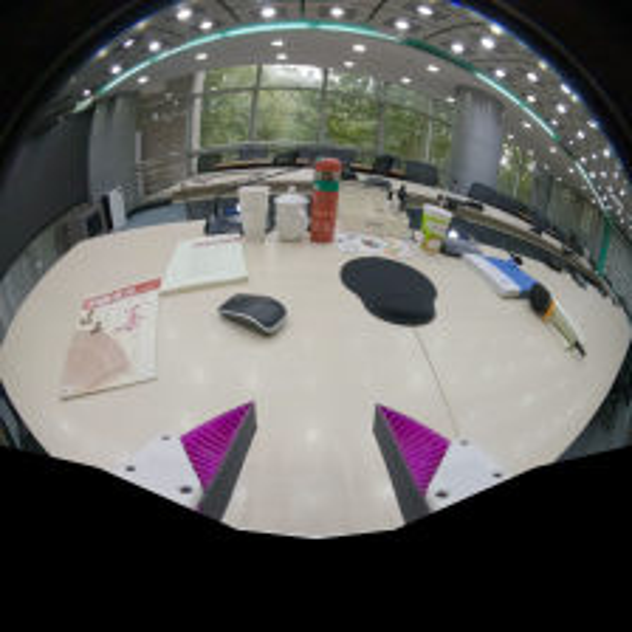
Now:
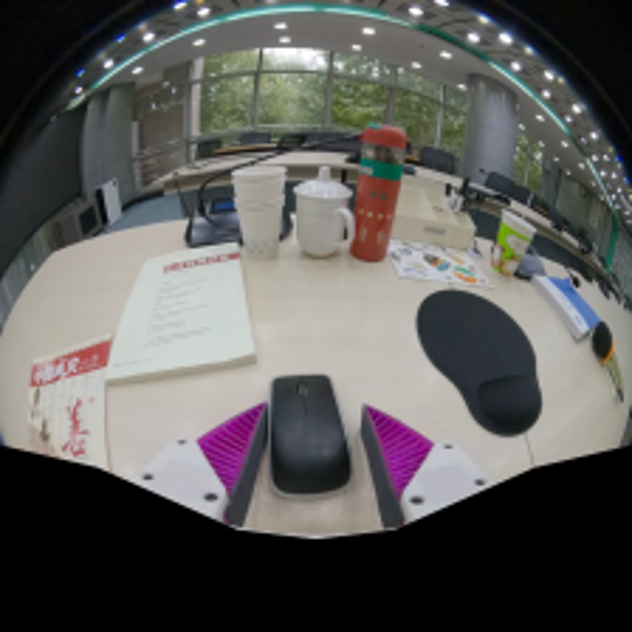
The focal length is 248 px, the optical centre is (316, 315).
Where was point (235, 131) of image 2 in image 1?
[234, 145]
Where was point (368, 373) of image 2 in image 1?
[305, 287]
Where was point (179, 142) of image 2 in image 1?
[181, 154]
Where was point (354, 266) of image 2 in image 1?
[312, 246]
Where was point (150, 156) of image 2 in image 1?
[152, 167]
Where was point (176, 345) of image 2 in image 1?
[205, 275]
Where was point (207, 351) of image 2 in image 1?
[223, 276]
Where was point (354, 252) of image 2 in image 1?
[312, 238]
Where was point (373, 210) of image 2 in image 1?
[321, 210]
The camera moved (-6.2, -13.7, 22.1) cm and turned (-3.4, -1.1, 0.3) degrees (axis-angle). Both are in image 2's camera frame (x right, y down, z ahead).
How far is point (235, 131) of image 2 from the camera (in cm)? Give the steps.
In image 1: (234, 145)
Lens distortion: too large to triangulate
Depth ≈ 366.6 cm
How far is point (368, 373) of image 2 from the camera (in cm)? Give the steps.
In image 1: (305, 287)
Lens distortion: small
With the camera's turn undone = (305, 287) rotated by (3.4, 1.1, -0.3) degrees = (310, 272)
Shift in y = 272 - 373 = -101 px
Pixels from centre = 272 - 315 = -43 px
Depth = (focal length · move down - pixels from centre · move ahead) / shift = (248 · (-13.7) - (-43) · 22.1) / (-101) = (-3397.6 - (-950.3)) / (-101) = -2447.3 / (-101) = 24.2 cm
